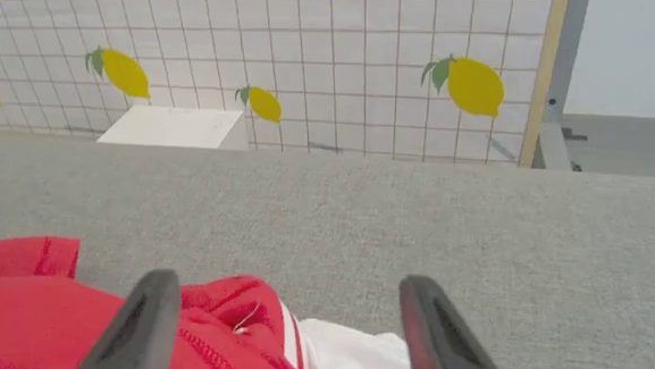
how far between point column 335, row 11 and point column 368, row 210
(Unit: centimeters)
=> 55.8
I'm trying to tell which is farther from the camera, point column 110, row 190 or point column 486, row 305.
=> point column 110, row 190
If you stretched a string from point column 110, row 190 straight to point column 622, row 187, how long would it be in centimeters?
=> 34.4
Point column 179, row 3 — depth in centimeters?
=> 89.6
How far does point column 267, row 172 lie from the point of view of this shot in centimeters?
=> 41.1
